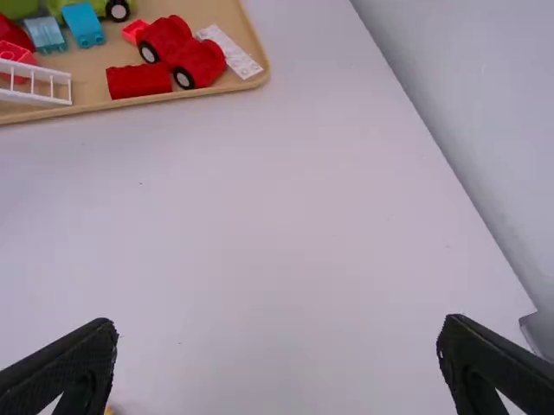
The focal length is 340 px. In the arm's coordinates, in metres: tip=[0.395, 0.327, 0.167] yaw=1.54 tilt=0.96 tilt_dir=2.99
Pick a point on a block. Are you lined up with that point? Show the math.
Block: at (80, 16)
Spot straight below the gripper: (239, 375)
Gap right in the image ≈ -0.199 m
Gap up in the image ≈ 0.360 m
Image right, in the arm's axes = (cos(yaw), sin(yaw)) = (cos(1.54), sin(1.54)) = (0.031, 1.000)
Image up, in the arm's axes = (-sin(yaw), cos(yaw)) = (-1.000, 0.031)
Move = gap right × image right + gap up × image up = -0.199 × (0.031, 1.000) + 0.360 × (-1.000, 0.031) = (-0.366, -0.188) m
New position = tip + move = (0.395, 0.327) + (-0.366, -0.188) = (0.029, 0.139) m
Distance to move = √((-0.366)² + (-0.188)²) = 0.411 m
Lined up (within 0.02 m)? 0.411 ≥ 0.02, so no
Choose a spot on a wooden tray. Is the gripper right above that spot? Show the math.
Wooden tray: at (87, 64)
Spot straight below the gripper: (239, 375)
Gap right in the image ≈ -0.190 m
Gap up in the image ≈ 0.317 m
Image right, in the arm's axes = (cos(yaw), sin(yaw)) = (cos(1.54), sin(1.54)) = (0.031, 1.000)
Image up, in the arm's axes = (-sin(yaw), cos(yaw)) = (-1.000, 0.031)
Move = gap right × image right + gap up × image up = -0.190 × (0.031, 1.000) + 0.317 × (-1.000, 0.031) = (-0.323, -0.180) m
New position = tip + move = (0.395, 0.327) + (-0.323, -0.180) = (0.072, 0.147) m
Distance to move = √((-0.323)² + (-0.180)²) = 0.370 m
Lined up (within 0.02 m)? 0.370 ≥ 0.02, so no
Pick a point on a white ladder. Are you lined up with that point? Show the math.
White ladder: at (16, 67)
Spot straight below the gripper: (239, 375)
Gap right in the image ≈ -0.233 m
Gap up in the image ≈ 0.268 m
Image right, in the arm's axes = (cos(yaw), sin(yaw)) = (cos(1.54), sin(1.54)) = (0.031, 1.000)
Image up, in the arm's axes = (-sin(yaw), cos(yaw)) = (-1.000, 0.031)
Move = gap right × image right + gap up × image up = -0.233 × (0.031, 1.000) + 0.268 × (-1.000, 0.031) = (-0.275, -0.225) m
New position = tip + move = (0.395, 0.327) + (-0.275, -0.225) = (0.120, 0.102) m
Distance to move = √((-0.275)² + (-0.225)²) = 0.355 m
Lined up (within 0.02 m)? 0.355 ≥ 0.02, so no
